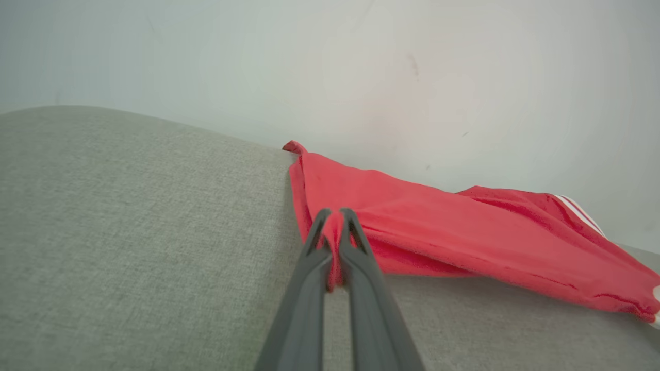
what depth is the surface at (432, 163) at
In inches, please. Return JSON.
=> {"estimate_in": 21.4}
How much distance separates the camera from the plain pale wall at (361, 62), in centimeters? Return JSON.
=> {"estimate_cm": 41.9}
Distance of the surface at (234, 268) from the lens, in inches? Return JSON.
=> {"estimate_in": 5.4}
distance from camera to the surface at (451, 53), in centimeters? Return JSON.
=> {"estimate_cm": 40.7}
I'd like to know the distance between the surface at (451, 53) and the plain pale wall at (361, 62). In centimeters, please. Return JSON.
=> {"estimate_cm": 14.9}
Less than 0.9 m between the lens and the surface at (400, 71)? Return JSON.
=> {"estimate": true}
